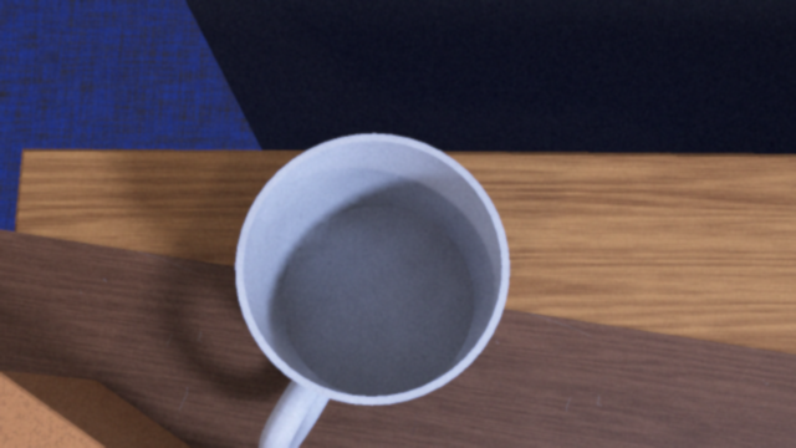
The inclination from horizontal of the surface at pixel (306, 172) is 90°.
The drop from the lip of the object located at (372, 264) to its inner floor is 8.7 cm.
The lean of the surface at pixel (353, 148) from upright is 1°.
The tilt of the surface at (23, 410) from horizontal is 0°.
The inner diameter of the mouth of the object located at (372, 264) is 8.2 cm.
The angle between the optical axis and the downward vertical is 12°.
